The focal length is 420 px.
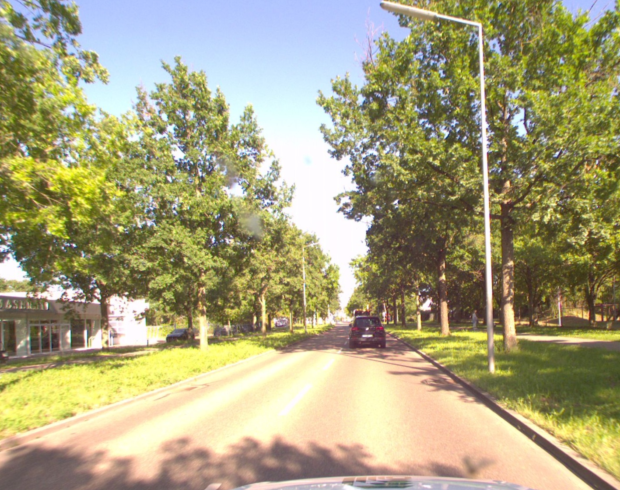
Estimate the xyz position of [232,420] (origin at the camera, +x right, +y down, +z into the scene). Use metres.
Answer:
(-1.19, 2.68, 6.48)

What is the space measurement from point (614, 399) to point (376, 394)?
4.17 m

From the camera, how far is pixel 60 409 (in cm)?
776

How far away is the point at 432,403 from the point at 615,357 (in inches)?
261

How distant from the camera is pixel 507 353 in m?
11.7

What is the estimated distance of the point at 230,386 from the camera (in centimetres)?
1031

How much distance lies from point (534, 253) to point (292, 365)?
19.9 m

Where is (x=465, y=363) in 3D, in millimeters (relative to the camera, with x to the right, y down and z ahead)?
(4270, 3147, 10799)

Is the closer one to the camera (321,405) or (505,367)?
(321,405)

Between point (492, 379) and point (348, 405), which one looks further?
point (492, 379)

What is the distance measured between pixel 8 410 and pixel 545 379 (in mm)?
9892

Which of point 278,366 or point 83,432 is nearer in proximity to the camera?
point 83,432

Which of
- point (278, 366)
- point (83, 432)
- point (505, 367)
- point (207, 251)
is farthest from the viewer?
point (207, 251)

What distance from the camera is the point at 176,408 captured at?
26.5 feet

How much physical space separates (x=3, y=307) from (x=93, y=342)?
50.3 ft

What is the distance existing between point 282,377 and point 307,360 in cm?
475

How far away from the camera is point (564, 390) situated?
6668 millimetres

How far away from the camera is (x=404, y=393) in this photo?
7.95m

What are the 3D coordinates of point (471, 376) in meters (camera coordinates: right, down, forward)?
(3.60, 2.85, 8.72)

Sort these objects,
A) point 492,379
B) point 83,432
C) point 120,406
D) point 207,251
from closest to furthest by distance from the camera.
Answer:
point 83,432
point 492,379
point 120,406
point 207,251

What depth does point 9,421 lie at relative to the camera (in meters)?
6.83

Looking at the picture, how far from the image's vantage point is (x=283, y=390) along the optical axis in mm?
9077

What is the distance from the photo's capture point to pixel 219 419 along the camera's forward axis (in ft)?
22.0
